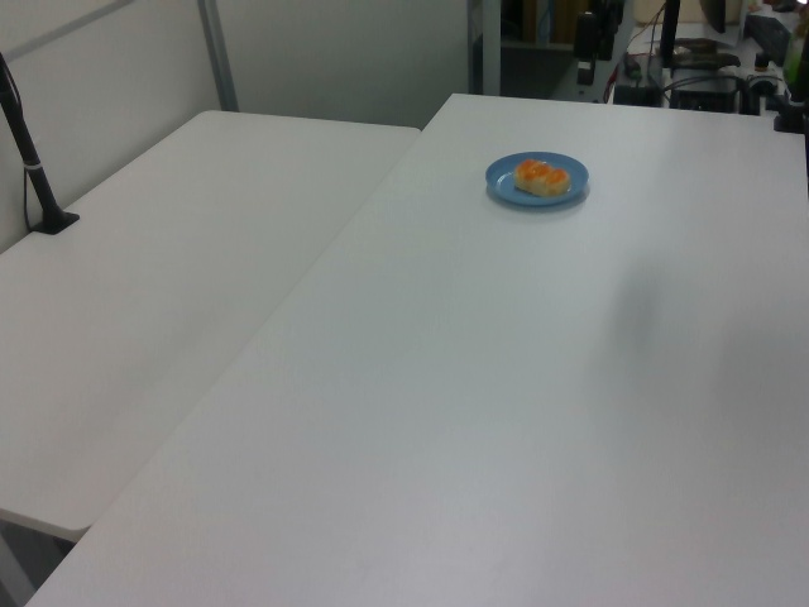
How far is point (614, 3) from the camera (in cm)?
106.3
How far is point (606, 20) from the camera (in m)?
1.04
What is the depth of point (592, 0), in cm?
101.6
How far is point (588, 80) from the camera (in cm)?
106.3
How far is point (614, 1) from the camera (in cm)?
106.1
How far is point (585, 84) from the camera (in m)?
1.08
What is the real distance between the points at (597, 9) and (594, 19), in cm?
3.2
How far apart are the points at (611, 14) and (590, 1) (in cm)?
3.6
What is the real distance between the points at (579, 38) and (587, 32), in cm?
1.2
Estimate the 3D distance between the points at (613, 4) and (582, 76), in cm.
10.4
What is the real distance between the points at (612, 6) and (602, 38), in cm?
5.6
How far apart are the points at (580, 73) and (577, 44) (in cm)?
4.9
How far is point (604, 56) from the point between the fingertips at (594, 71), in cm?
4.4
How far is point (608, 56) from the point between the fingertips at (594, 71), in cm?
4.5
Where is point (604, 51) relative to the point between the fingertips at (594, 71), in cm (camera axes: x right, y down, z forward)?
2.0, -3.6, 2.0
